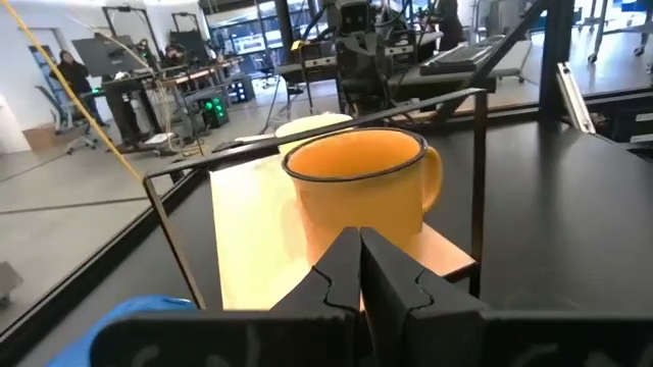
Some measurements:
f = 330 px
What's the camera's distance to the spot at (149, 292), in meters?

0.377 m

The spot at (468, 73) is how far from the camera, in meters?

0.899 m

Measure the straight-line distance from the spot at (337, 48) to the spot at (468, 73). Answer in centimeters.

55.3 cm

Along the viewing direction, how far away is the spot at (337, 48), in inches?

19.7 in

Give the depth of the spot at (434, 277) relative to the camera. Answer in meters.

0.070 m

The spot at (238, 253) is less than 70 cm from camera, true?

Yes

